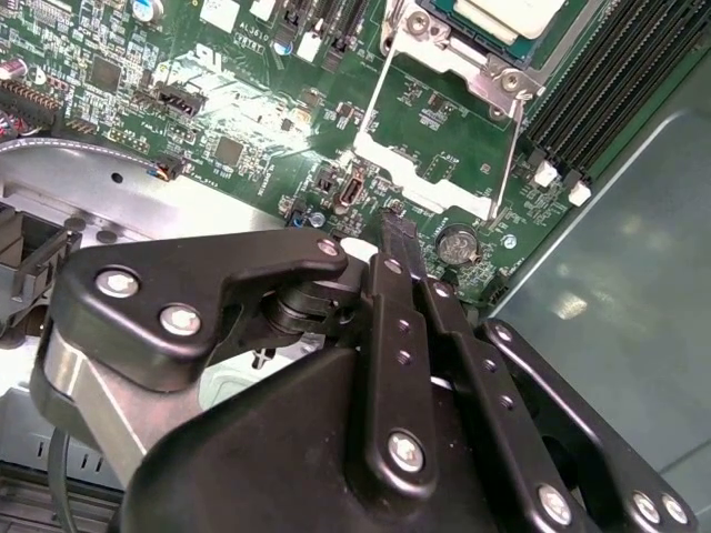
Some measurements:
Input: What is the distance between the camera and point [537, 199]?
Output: The camera is 0.219m from point [537, 199].
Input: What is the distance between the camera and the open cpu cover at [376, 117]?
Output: The camera is 0.197m from the open cpu cover at [376, 117].
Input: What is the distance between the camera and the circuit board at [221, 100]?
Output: The camera is 0.192m from the circuit board at [221, 100].
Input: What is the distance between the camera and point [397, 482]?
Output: The camera is 0.060m from point [397, 482].
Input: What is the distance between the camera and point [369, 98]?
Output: The camera is 0.192m from point [369, 98].
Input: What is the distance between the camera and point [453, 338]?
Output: The camera is 0.106m from point [453, 338].
